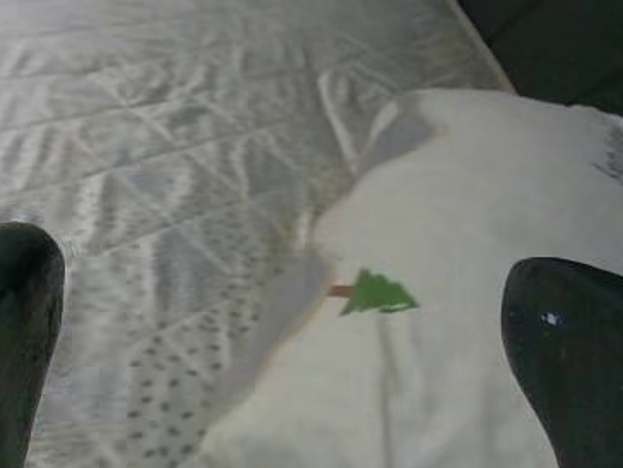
> Is the surface at x=237, y=203 nearer to the camera than the surface at x=461, y=16, or the other way round? Answer in a sentence.
The surface at x=237, y=203 is nearer the lens.
> Estimate the distance between the camera and the surface at x=380, y=335. (Unit: inches) Answer in a sentence.
The surface at x=380, y=335 sits about 16 inches away.
> Determine the distance from the surface at x=461, y=16 to the surface at x=235, y=220. (Unit: inches) Answer in a sentence.
My estimate is 32 inches.
> Between the surface at x=132, y=86 and the surface at x=237, y=203, how far is it in inches? Tell me briefly.
approx 9 inches
> Let me know the depth of the surface at x=124, y=271. (Unit: inches) Tell me briefly.
Around 22 inches.
